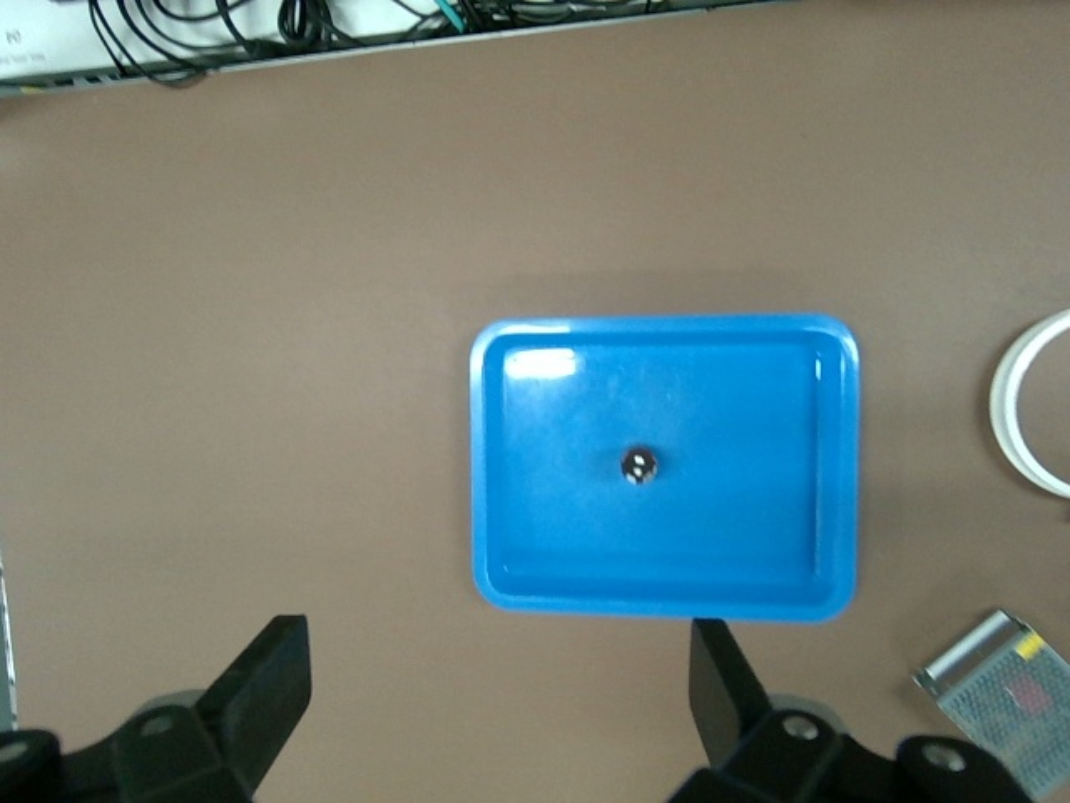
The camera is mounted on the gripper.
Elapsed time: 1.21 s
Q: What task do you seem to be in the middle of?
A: I seem to be getting ready to pick up a small shiny object, or to handle what it's resting in.
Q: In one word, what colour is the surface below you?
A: Brown
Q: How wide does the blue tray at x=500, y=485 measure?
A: 33.7 centimeters
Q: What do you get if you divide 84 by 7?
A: Dividing 84 by 7 gives 12.
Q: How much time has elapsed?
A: 1.21 seconds
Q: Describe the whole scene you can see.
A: A blue rectangular tray with a small, dark, shiny round object in it sits on a plain brown surface. Two black gripper fingers reach in from the bottom, with part of a white ring and a clear packet-like item on the right. Along the top edge there is a pale panel with a tangle of black cables.
